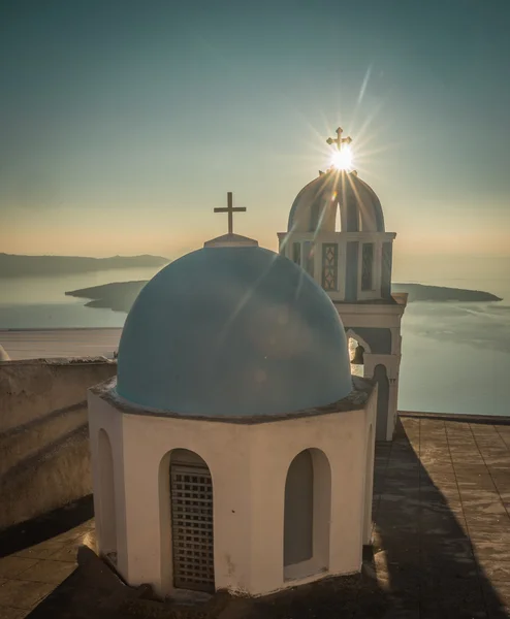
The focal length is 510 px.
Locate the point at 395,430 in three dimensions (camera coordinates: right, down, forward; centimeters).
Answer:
(459, 396, 1656)

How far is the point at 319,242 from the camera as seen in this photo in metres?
16.5

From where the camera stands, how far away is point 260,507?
7.32 m

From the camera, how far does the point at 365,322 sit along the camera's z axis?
632 inches

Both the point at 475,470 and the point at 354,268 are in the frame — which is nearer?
the point at 475,470

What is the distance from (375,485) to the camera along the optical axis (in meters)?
12.4

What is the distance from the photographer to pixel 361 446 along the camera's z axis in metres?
7.86

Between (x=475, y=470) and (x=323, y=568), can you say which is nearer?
(x=323, y=568)

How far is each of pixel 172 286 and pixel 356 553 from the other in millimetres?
5180

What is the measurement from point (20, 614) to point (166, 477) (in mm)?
2876

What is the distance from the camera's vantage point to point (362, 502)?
8141 mm

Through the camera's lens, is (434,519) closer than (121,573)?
No

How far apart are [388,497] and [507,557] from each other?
2947 millimetres

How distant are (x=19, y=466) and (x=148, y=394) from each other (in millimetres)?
5059

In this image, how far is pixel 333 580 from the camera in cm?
797

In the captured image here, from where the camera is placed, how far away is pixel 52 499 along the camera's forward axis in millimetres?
11180

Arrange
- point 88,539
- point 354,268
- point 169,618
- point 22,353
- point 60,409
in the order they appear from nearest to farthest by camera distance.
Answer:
1. point 169,618
2. point 88,539
3. point 60,409
4. point 354,268
5. point 22,353

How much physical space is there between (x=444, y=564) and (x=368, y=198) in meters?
11.0

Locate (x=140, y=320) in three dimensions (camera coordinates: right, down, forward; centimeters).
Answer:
(-182, 17, 810)

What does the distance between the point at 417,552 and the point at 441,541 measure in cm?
76

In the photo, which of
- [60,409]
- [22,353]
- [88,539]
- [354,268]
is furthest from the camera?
[22,353]

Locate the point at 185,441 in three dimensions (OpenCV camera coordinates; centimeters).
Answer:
(-101, 190, 734)

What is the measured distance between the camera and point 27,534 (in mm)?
10062
